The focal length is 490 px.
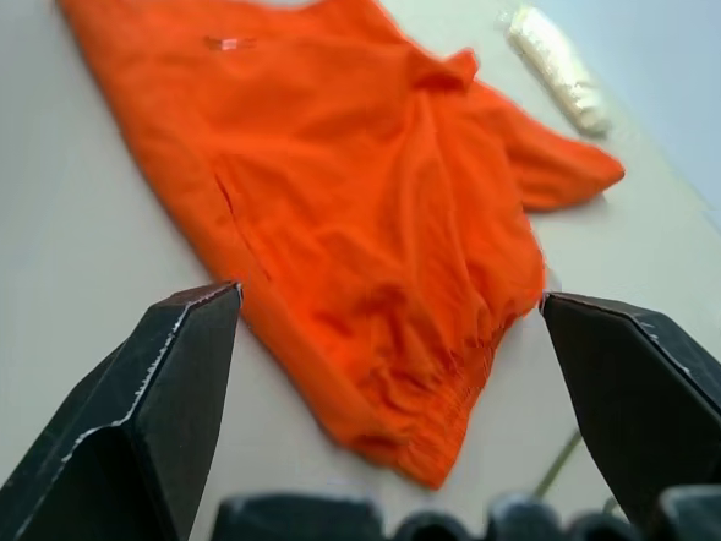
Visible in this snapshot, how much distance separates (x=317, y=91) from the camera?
0.319 meters

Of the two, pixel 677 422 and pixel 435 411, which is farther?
pixel 435 411

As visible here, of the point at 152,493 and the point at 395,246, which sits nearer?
the point at 152,493

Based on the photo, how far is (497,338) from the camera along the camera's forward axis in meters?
0.286

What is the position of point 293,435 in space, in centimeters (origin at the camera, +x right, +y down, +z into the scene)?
(-3.0, 7.4, 21.7)

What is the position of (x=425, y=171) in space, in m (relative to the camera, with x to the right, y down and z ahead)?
(0.040, -0.061, 0.298)

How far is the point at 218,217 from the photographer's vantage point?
0.788ft

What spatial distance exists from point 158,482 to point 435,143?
0.962 ft

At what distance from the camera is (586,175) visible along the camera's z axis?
16.67 inches

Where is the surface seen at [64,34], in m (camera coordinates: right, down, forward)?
(-0.164, -0.131, 0.266)

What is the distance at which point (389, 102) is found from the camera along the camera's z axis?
1.125 ft

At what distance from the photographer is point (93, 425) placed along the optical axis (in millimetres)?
56

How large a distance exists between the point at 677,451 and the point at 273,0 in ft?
1.338

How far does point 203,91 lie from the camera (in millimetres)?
279

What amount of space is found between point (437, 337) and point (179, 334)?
19.2 centimetres

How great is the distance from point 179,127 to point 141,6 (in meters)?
0.097

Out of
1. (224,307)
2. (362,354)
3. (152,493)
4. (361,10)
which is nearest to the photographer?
(152,493)

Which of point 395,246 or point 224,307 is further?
point 395,246

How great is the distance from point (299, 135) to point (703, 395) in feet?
0.907

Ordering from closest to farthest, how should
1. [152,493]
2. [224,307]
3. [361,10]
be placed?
[152,493], [224,307], [361,10]

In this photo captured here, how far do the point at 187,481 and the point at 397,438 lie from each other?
16.9 cm

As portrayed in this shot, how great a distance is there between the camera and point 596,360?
8.1 centimetres

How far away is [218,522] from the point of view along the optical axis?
49 mm
